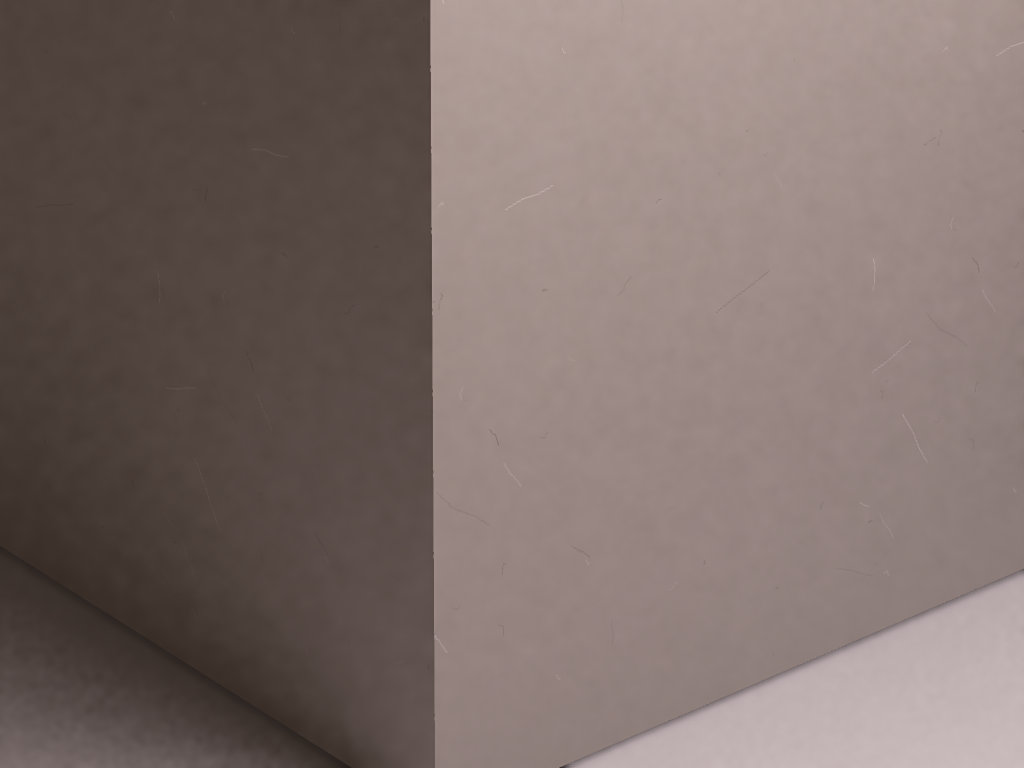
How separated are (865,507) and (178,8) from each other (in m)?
0.189

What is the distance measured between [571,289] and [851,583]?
0.409 feet

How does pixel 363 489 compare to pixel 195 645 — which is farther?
pixel 195 645

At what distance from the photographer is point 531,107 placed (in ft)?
2.451

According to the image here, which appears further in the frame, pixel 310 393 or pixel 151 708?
pixel 151 708

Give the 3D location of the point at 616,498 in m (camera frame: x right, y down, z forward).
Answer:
(0.021, 0.024, 0.799)

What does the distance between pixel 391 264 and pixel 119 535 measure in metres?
0.138

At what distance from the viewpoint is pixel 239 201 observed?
2.589 ft

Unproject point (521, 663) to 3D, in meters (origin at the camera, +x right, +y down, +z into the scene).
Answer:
(0.002, 0.057, 0.796)

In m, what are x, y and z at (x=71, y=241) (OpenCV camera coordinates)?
(-0.096, -0.031, 0.844)

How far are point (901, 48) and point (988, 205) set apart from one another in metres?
0.052

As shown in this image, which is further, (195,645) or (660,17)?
(195,645)

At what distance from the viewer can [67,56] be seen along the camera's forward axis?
82.5 centimetres

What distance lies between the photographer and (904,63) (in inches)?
32.02

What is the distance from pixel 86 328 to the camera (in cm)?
84.9

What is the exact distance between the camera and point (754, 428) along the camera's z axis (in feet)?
2.690

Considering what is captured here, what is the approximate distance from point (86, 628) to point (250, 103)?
152mm

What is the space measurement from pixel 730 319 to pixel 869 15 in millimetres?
69

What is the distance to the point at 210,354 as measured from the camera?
32.01 inches

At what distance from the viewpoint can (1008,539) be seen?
0.890m

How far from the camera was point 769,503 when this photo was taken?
32.71 inches
